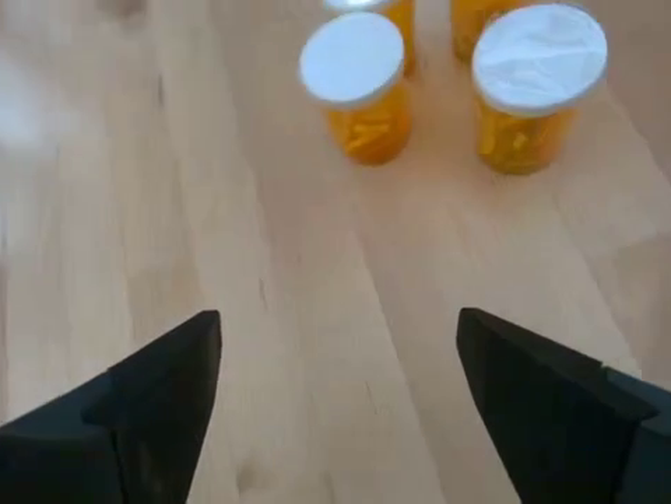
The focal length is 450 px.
point <446, 325> observed depth = 8 inches
proximity winner point <200, 182> vs point <427, 422> = point <427, 422>
point <179, 314> / point <446, 325> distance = 6 inches
